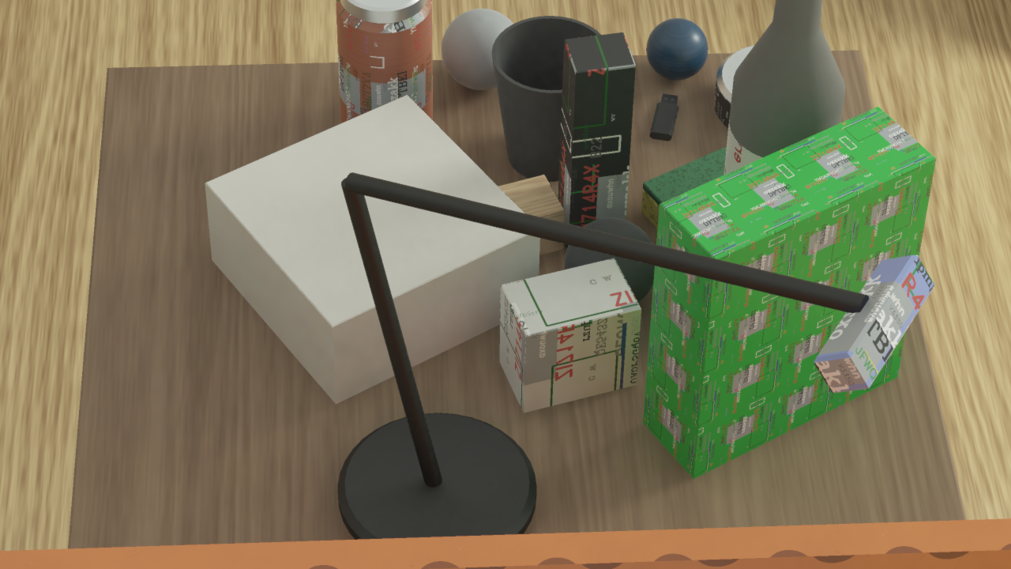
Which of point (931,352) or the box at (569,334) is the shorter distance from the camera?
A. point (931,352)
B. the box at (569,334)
B
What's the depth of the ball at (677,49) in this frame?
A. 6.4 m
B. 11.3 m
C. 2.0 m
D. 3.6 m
C
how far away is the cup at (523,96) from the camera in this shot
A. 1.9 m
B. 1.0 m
A
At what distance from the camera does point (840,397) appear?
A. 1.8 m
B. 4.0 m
A
